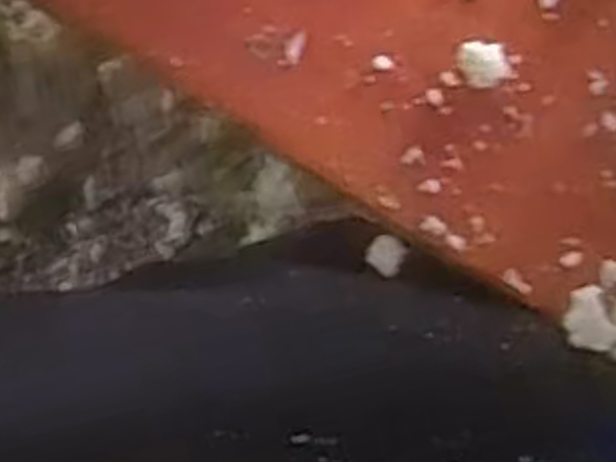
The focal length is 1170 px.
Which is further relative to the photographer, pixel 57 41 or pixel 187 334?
pixel 57 41

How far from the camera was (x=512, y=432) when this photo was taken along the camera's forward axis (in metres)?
0.317

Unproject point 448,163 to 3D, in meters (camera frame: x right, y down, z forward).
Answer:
(0.042, -0.020, 0.353)

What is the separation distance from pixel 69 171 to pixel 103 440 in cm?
40.9

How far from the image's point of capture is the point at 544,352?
33.6 centimetres

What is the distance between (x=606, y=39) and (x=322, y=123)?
3.68 inches

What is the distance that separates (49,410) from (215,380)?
0.046 meters

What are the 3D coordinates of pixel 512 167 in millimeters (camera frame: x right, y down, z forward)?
(62, -19, 354)

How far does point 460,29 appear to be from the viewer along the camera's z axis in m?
0.361

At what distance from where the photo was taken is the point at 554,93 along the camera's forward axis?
0.359 metres

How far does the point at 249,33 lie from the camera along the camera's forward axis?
0.356m

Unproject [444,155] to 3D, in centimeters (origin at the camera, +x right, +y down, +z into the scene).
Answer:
(4.1, -2.3, 35.3)

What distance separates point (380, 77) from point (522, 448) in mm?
118

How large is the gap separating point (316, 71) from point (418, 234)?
0.059 meters

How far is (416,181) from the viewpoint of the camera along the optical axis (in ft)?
1.154

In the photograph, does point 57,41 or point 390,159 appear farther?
point 57,41

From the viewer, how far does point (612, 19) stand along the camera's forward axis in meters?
0.366

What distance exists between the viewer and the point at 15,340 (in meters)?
0.323

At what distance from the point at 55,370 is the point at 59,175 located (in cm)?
39.9

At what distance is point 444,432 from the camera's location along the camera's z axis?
0.315 meters

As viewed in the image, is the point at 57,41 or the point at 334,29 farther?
the point at 57,41
